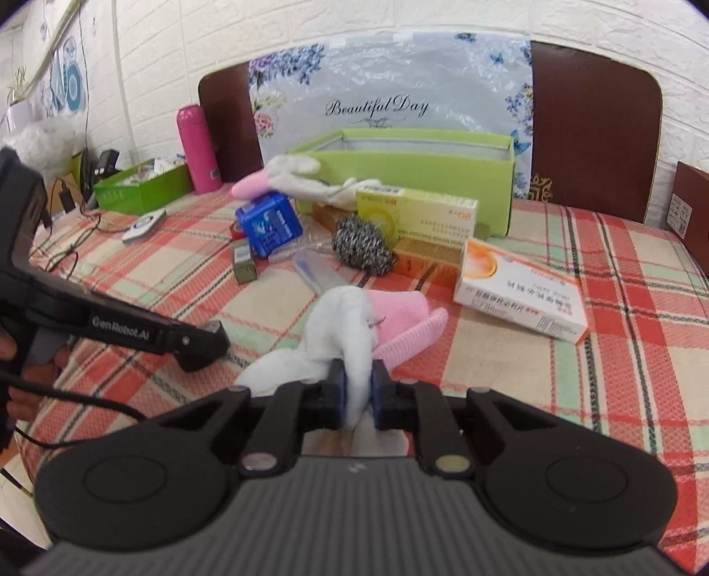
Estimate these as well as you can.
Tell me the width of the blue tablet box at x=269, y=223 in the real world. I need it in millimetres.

56 millimetres

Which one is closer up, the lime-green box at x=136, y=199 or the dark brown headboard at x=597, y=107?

the dark brown headboard

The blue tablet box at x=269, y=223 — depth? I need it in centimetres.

33.6 centimetres

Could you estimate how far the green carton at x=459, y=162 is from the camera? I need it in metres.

0.307 metres

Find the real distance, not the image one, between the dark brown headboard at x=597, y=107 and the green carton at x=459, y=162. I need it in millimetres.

258 millimetres

